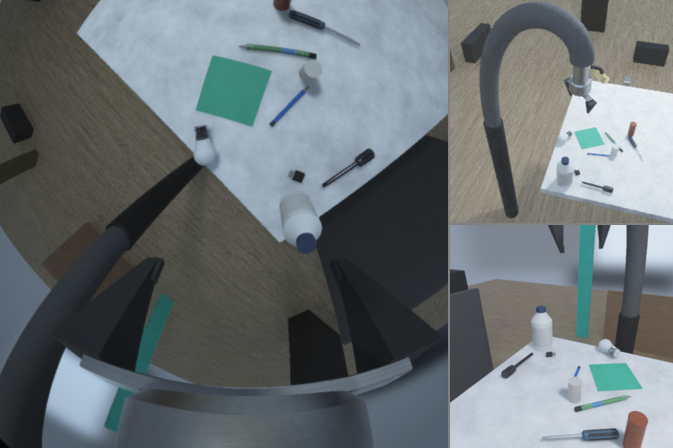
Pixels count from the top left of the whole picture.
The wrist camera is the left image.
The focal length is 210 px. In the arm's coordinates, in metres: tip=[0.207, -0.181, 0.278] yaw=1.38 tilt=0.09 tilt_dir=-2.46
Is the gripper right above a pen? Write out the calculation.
Pen: at (279, 50)
Spot straight below the gripper: (258, 151)
Gap right in the image ~ 0.033 m
Gap up in the image ~ 0.186 m
Image right, in the arm's axes = (cos(yaw), sin(yaw)) = (cos(1.38), sin(1.38)) = (0.190, 0.982)
Image up, in the arm's axes = (-sin(yaw), cos(yaw)) = (-0.982, 0.190)
Move = gap right * image right + gap up * image up = 0.033 * (0.190, 0.982) + 0.186 * (-0.982, 0.190) = (-0.176, 0.068) m
Target = tip + move = (0.207, -0.181) + (-0.176, 0.068) = (0.031, -0.113) m
Length of the move = sqrt((-0.176)**2 + 0.068**2) = 0.189 m
Lined up (within 0.02 m)? 0.189 >= 0.02, so no
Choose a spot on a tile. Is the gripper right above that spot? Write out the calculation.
Tile: at (233, 90)
Spot straight below the gripper: (258, 151)
Gap right in the image ~ -0.047 m
Gap up in the image ~ 0.111 m
Image right, in the arm's axes = (cos(yaw), sin(yaw)) = (cos(1.38), sin(1.38)) = (0.190, 0.982)
Image up, in the arm's axes = (-sin(yaw), cos(yaw)) = (-0.982, 0.190)
Move = gap right * image right + gap up * image up = -0.047 * (0.190, 0.982) + 0.111 * (-0.982, 0.190) = (-0.118, -0.025) m
Target = tip + move = (0.207, -0.181) + (-0.118, -0.025) = (0.089, -0.206) m
Length of the move = sqrt((-0.118)**2 + (-0.025)**2) = 0.121 m
Lined up (within 0.02 m)? 0.121 >= 0.02, so no
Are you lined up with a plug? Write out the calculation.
Plug: at (296, 176)
Spot straight below the gripper: (258, 151)
Gap right in the image ~ 0.070 m
Gap up in the image ~ -0.041 m
Image right, in the arm's axes = (cos(yaw), sin(yaw)) = (cos(1.38), sin(1.38)) = (0.190, 0.982)
Image up, in the arm's axes = (-sin(yaw), cos(yaw)) = (-0.982, 0.190)
Move = gap right * image right + gap up * image up = 0.070 * (0.190, 0.982) + (-0.041) * (-0.982, 0.190) = (0.054, 0.061) m
Target = tip + move = (0.207, -0.181) + (0.054, 0.061) = (0.261, -0.120) m
Length of the move = sqrt(0.054**2 + 0.061**2) = 0.081 m
Lined up (within 0.02 m)? 0.081 >= 0.02, so no
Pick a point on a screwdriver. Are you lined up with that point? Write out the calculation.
Screwdriver: at (358, 161)
Spot straight below the gripper: (258, 151)
Gap right in the image ~ 0.186 m
Gap up in the image ~ -0.001 m
Image right, in the arm's axes = (cos(yaw), sin(yaw)) = (cos(1.38), sin(1.38)) = (0.190, 0.982)
Image up, in the arm's axes = (-sin(yaw), cos(yaw)) = (-0.982, 0.190)
Move = gap right * image right + gap up * image up = 0.186 * (0.190, 0.982) + (-0.001) * (-0.982, 0.190) = (0.036, 0.182) m
Target = tip + move = (0.207, -0.181) + (0.036, 0.182) = (0.243, 0.001) m
Length of the move = sqrt(0.036**2 + 0.182**2) = 0.186 m
Lined up (within 0.02 m)? 0.186 >= 0.02, so no
